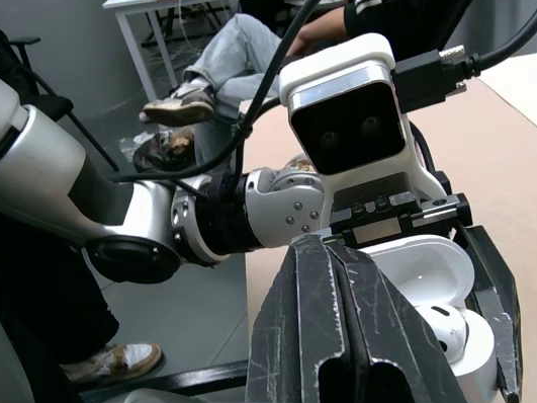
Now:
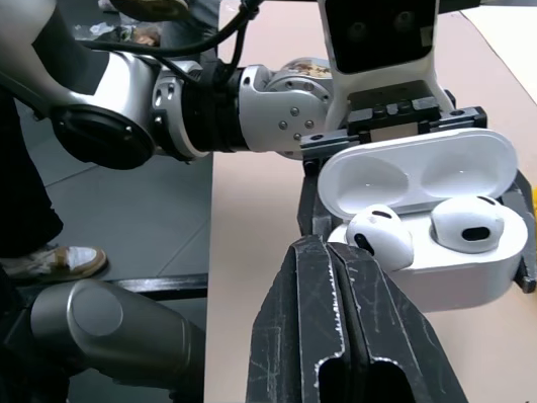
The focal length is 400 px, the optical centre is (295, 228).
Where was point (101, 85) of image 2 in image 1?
[128, 214]
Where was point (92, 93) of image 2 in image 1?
[121, 223]
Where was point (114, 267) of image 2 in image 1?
[169, 361]
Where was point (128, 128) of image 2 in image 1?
[155, 249]
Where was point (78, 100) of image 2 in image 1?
[109, 232]
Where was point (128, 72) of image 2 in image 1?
[150, 196]
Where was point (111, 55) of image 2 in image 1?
[135, 185]
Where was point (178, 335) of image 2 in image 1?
out of view
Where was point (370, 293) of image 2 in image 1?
on the gripper
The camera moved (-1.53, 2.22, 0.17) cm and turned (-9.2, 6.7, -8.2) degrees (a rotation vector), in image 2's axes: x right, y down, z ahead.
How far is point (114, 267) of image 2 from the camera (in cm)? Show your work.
Same point in image 1: (169, 361)
Lens distortion: small
Corrected for the turn = (169, 361) rotated by (9.2, -6.7, 8.2) degrees = (108, 275)
Parallax in y = 275 − 267 = 8 px, too small to triangulate
Estimated depth ≈ 105.0 cm
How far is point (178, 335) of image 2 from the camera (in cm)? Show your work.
Same point in image 1: out of view, so can't triangulate
Estimated depth ≈ 46.0 cm
